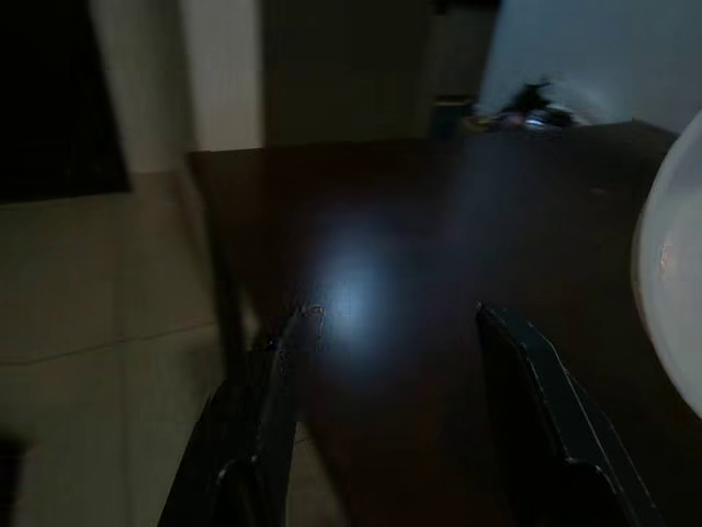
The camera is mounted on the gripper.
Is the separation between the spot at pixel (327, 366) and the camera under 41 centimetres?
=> Yes.
